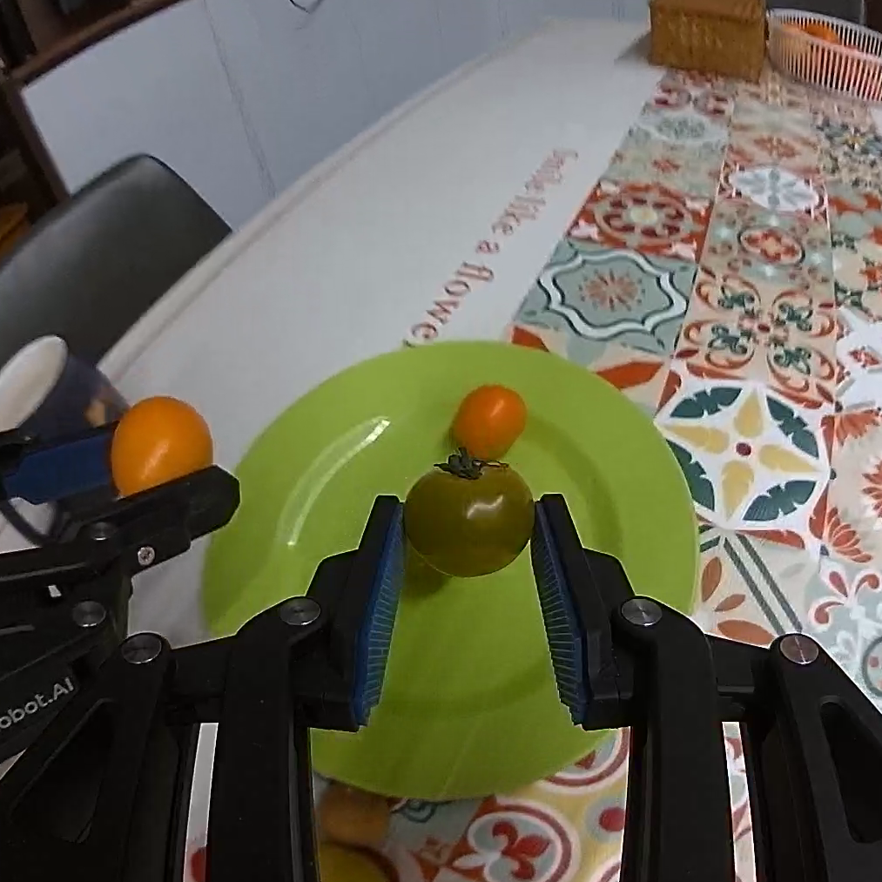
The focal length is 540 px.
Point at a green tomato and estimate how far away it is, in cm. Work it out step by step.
Position in the image: (467, 515)
Endpoints: (419, 555), (521, 477)
Size in pixels = sqrt((521 - 419)**2 + (555 - 477)**2) = 128 px
Physical size ~ 2.8 cm
Depth = focal length * physical size / size in pixels = 540 * 2.8 / 128 = 11.8 cm
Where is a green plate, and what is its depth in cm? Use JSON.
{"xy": [467, 719], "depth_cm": 17.0}
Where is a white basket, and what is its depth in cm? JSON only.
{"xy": [869, 67], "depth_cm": 47.8}
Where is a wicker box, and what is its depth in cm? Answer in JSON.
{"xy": [700, 28], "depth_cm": 55.0}
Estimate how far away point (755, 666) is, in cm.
6.4
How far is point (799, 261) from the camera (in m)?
0.33
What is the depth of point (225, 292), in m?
0.40
